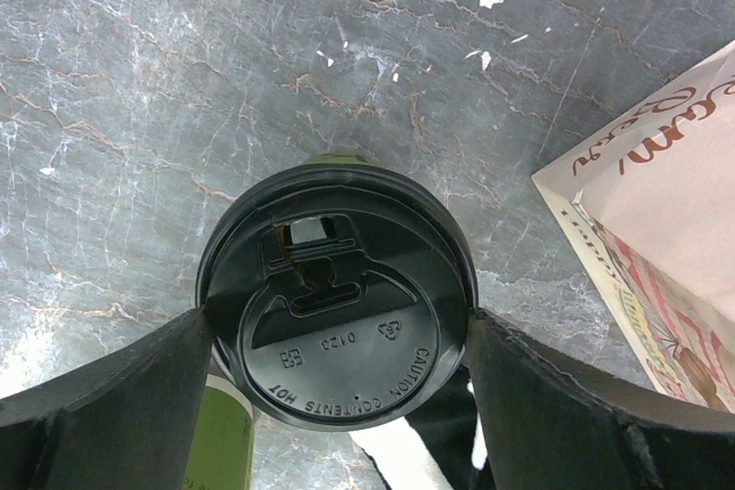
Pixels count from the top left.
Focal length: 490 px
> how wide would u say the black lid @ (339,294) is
7.7 centimeters
